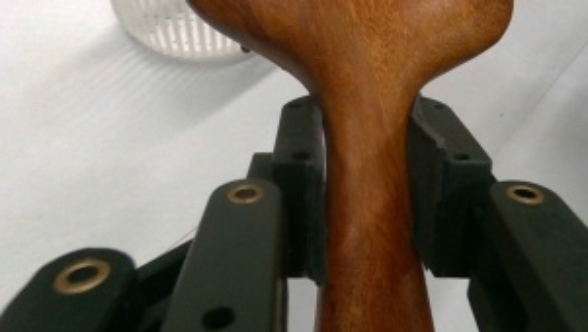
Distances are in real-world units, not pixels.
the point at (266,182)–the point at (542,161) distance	26.1 centimeters
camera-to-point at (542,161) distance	27.5 centimeters
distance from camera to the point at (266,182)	8.1 centimeters
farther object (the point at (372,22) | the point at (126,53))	the point at (126,53)
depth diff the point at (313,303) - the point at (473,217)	13.3 centimeters
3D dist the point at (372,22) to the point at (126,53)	24.3 centimeters
